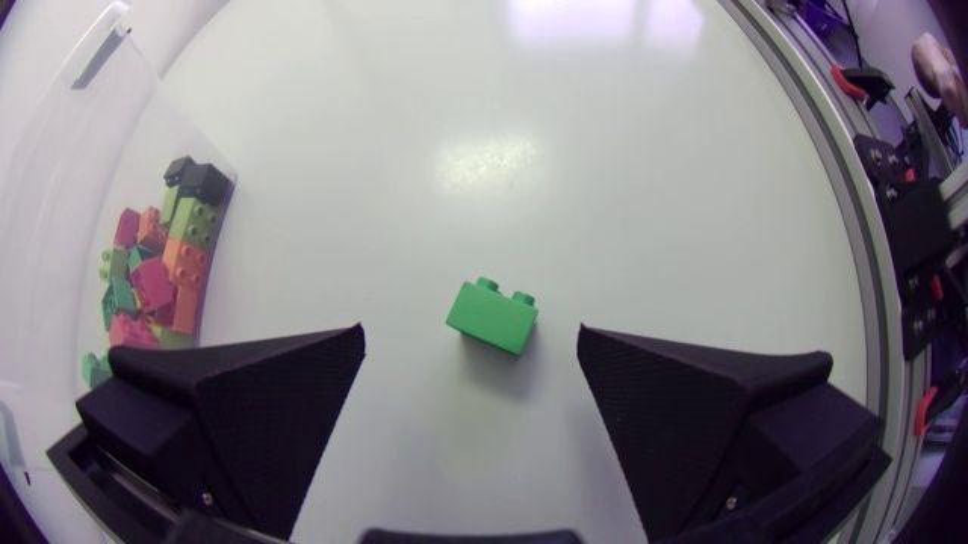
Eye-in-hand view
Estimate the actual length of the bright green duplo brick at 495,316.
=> 3.2 centimetres.
